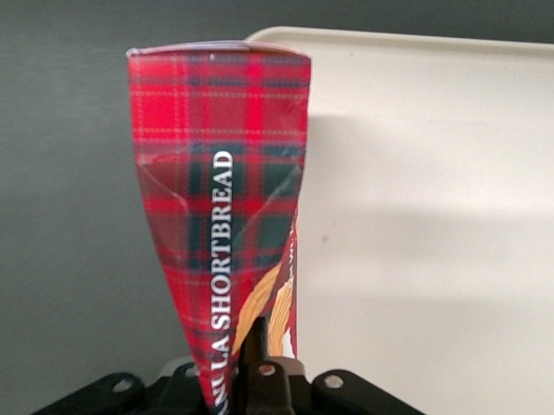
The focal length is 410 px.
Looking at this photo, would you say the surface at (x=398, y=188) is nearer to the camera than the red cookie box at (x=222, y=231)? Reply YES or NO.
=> NO
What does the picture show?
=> A black robotic gripper is at a red plaid shortbread package, beside a cream-coloured tray on a dark grey surface.
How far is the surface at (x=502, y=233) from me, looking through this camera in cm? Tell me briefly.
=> Estimated at 27.3 cm.
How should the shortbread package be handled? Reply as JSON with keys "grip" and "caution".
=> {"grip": "gentle but secure, on opposite sides", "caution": "avoid squeezing hard or dropping it, as shortbread crumbles easily"}
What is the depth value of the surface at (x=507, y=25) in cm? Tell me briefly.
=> Approximately 25.8 cm.
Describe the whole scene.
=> A red and dark green plaid package with white lettering stands upright at the black gripper in the foreground. To its right is a large, pale cream tray or bin with nothing visible in it. The surface behind and to the left is plain dark grey.
